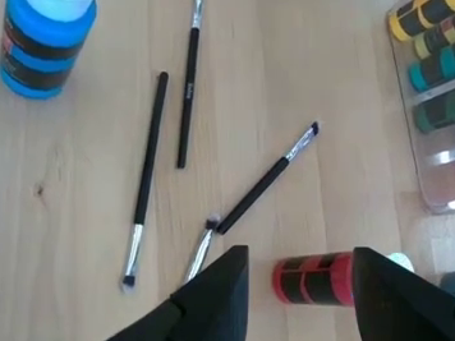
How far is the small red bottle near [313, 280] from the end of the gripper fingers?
roughly 16.0 centimetres
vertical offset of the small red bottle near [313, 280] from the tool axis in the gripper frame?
down: 8.8 centimetres
